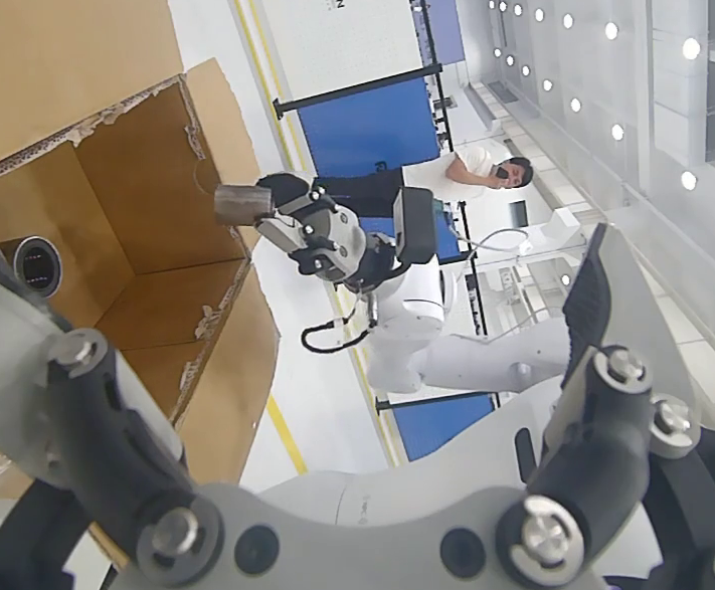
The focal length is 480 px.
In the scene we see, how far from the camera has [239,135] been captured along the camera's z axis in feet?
1.960

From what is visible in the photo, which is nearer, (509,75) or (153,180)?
(153,180)

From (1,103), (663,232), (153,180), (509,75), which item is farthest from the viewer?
(509,75)

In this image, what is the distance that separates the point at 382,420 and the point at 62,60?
4408 millimetres

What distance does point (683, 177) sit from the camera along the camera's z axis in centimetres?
611.3

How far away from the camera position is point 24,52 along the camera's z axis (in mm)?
254

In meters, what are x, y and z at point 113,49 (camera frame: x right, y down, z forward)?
(-0.187, -0.184, 0.338)

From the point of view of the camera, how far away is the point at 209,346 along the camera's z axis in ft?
1.526

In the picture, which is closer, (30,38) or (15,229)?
(30,38)

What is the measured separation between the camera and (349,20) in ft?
9.005

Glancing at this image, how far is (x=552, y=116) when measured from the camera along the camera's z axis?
26.930ft

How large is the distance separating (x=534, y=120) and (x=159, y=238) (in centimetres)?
893.6

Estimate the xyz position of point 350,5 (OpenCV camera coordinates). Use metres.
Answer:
(-0.045, -1.755, 2.689)

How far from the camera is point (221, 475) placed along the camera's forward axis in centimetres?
44.6

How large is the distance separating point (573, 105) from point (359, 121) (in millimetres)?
6146

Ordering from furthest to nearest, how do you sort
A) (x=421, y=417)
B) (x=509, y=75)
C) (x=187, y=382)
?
(x=509, y=75), (x=421, y=417), (x=187, y=382)

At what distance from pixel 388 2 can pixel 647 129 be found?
538.8 centimetres

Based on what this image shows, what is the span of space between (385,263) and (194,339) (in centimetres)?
20.3

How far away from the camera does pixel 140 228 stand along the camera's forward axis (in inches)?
22.50

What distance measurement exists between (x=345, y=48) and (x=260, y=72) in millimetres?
573

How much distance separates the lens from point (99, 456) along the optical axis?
0.259 ft

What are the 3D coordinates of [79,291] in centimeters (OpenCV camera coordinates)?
(-29.3, -0.3, 51.1)

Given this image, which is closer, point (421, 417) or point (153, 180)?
point (153, 180)
